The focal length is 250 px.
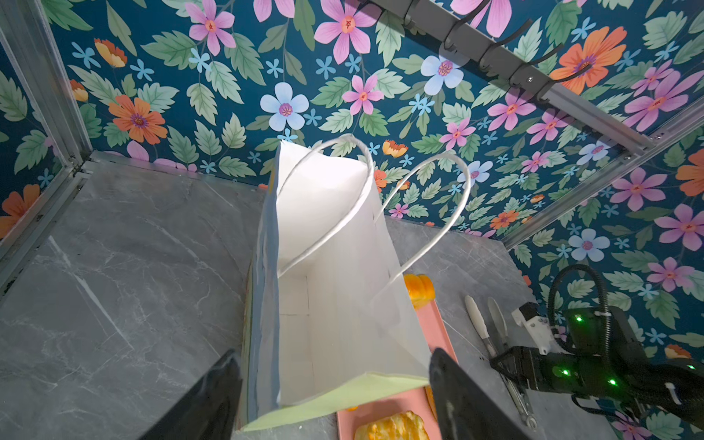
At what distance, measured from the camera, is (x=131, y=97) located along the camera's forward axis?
420 millimetres

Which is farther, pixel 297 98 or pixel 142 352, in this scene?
pixel 297 98

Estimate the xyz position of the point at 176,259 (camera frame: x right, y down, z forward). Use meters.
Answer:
(-0.266, 0.055, 0.405)

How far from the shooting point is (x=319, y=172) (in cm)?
28.0

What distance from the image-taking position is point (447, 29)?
0.363 m

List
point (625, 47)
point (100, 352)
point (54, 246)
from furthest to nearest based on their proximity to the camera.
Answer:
point (625, 47), point (54, 246), point (100, 352)

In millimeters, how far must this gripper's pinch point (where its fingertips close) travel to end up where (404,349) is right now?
121

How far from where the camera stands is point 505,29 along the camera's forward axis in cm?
40.3

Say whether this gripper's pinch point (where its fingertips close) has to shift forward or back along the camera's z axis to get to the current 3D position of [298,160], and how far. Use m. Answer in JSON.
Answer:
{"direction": "forward", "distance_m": 0.163}

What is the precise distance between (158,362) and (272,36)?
46.5cm

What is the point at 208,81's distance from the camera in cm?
41.6

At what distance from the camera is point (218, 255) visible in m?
0.435

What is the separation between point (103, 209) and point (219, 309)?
25.0cm

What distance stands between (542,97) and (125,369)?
2.544ft

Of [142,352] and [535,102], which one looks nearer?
[142,352]

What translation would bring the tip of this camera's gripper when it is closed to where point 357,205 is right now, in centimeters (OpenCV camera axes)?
(2.0, -6.7, 15.2)

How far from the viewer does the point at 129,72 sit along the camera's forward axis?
392 mm

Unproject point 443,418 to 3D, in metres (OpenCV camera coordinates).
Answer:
(0.035, 0.061, 0.082)

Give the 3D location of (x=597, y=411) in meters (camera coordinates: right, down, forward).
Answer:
(0.521, 0.351, 0.490)

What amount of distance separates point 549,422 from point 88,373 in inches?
31.29

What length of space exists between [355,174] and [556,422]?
2.165 feet

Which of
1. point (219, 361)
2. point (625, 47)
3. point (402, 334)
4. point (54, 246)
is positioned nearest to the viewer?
point (219, 361)

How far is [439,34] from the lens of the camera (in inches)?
14.48

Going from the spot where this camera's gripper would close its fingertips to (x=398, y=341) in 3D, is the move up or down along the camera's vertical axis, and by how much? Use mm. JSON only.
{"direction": "down", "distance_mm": 41}

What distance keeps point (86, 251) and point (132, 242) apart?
2.12 inches

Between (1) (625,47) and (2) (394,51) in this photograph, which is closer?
(2) (394,51)

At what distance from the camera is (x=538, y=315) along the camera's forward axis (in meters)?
0.485
